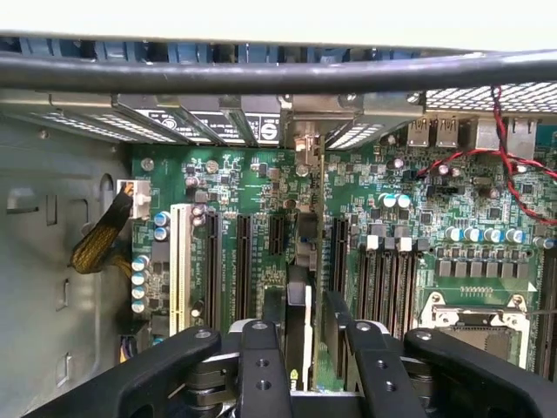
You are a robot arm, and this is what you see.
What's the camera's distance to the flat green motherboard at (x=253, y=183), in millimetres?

224

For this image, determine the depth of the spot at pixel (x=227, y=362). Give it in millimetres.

97

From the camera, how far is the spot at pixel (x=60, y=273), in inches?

6.5

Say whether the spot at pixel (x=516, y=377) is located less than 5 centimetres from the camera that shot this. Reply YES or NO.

NO

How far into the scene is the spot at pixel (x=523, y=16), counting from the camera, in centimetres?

6.9

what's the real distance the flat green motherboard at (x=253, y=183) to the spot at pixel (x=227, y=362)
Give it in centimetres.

14.1

